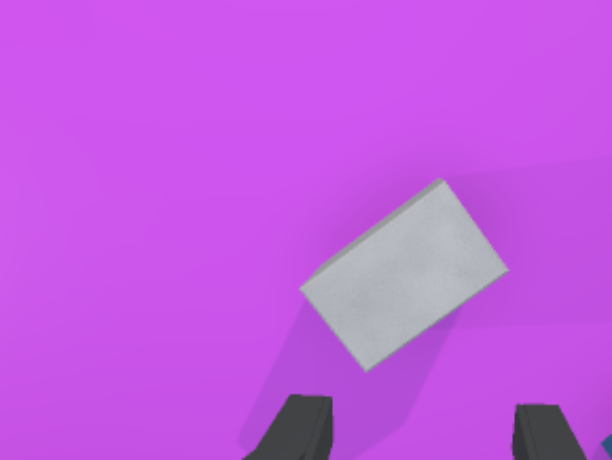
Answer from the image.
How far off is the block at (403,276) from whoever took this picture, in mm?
226mm
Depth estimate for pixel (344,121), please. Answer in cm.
28.4cm
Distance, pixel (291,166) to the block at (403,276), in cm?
9.4cm
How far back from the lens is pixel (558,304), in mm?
271mm
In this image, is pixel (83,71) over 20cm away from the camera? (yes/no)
yes
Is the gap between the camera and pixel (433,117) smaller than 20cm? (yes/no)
no
